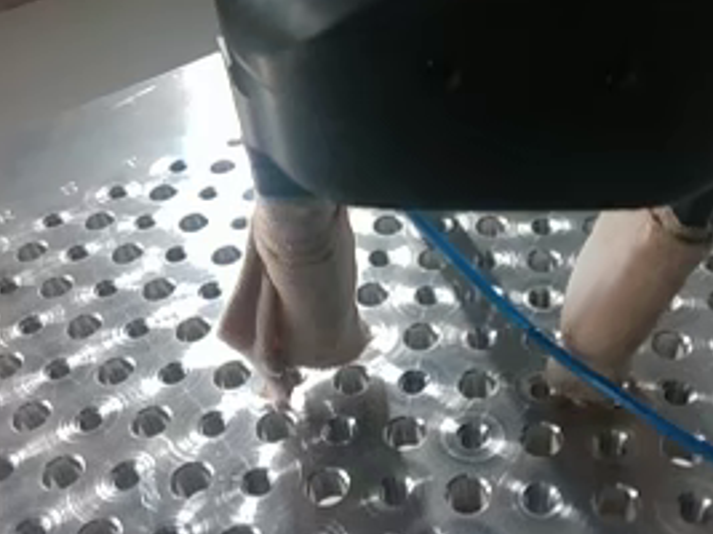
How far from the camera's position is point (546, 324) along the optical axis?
188 mm

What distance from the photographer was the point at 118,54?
5.955ft

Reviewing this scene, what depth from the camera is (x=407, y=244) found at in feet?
0.715

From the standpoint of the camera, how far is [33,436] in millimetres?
184

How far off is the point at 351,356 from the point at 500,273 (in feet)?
0.193

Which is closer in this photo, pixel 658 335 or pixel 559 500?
pixel 559 500

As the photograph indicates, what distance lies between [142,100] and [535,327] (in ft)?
0.590

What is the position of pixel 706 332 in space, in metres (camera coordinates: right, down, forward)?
(0.080, 0.015, 0.180)

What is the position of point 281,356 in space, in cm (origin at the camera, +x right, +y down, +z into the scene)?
(-1.4, 1.7, 15.6)

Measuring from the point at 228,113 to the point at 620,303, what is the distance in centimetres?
17.9

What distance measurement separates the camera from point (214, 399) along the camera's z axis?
18.5 centimetres

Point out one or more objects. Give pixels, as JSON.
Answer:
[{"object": "blue cable", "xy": [647, 412]}]

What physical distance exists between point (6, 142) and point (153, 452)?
0.156 m

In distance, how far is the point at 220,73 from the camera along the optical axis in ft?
1.007

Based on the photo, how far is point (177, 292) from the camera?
215mm

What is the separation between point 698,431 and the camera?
0.159 meters

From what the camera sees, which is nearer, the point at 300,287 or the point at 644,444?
the point at 300,287

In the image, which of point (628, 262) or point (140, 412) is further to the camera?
point (140, 412)
